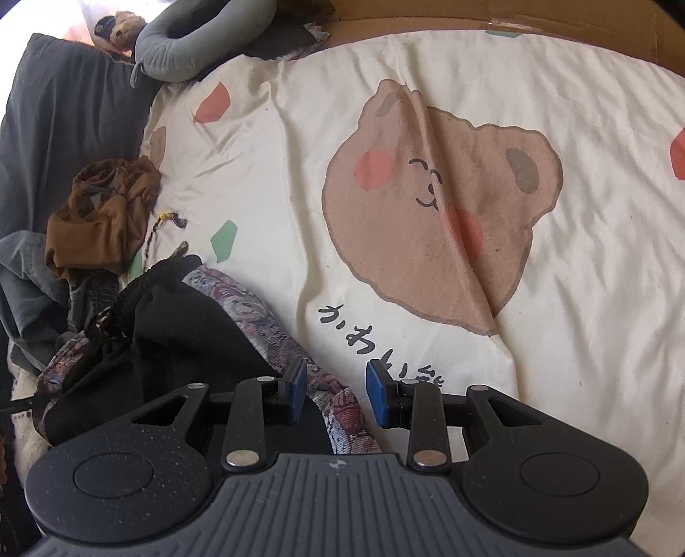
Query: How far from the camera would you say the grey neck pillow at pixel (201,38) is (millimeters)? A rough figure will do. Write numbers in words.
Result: Three hundred fifty-five millimetres
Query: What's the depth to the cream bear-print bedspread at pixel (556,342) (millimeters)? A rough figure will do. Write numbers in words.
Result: One hundred forty millimetres
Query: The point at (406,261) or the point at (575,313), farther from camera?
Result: The point at (406,261)
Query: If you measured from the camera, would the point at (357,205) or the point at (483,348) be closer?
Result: The point at (483,348)
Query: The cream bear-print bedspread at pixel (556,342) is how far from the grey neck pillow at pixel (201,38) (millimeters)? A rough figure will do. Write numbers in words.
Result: Five hundred eighty-nine millimetres
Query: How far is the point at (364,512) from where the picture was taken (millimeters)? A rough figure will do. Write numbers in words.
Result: Forty-three millimetres
